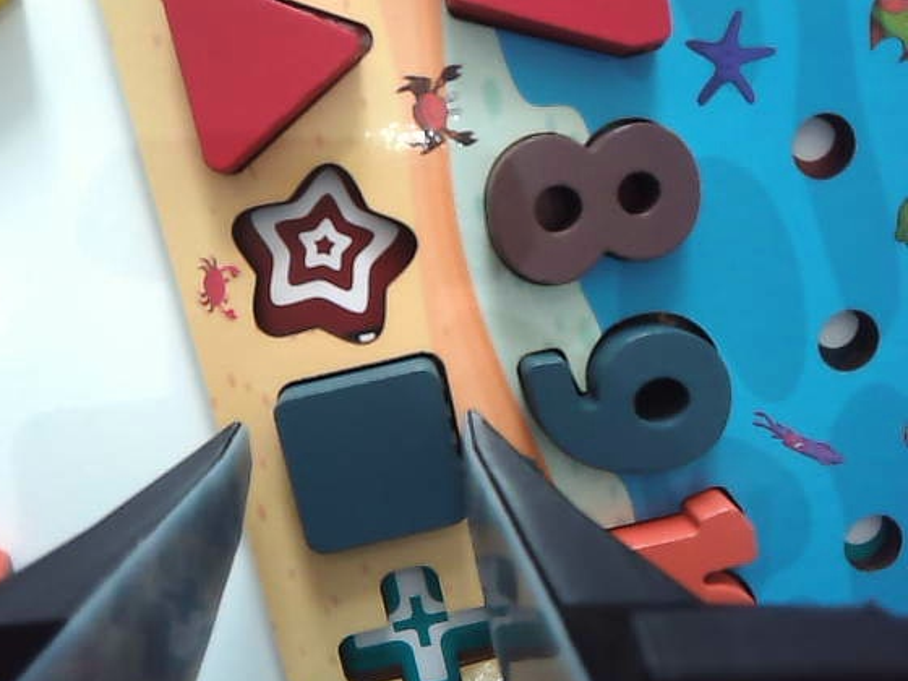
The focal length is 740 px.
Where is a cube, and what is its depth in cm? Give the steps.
Position in the image: (368, 449)
Edges: (353, 368), (392, 539)
Size in pixels = √((392 − 353)² + (539 − 368)²) = 175 px
Physical size ≈ 3.3 cm
Depth = focal length × physical size ÷ size in pixels = 740 × 3.3 ÷ 175 = 14.0 cm
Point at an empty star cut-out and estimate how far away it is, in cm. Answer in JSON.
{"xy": [326, 253], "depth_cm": 14.4}
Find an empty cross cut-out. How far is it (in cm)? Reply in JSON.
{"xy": [422, 634], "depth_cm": 15.7}
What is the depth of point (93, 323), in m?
0.140
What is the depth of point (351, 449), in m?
0.139
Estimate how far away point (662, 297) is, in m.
0.142
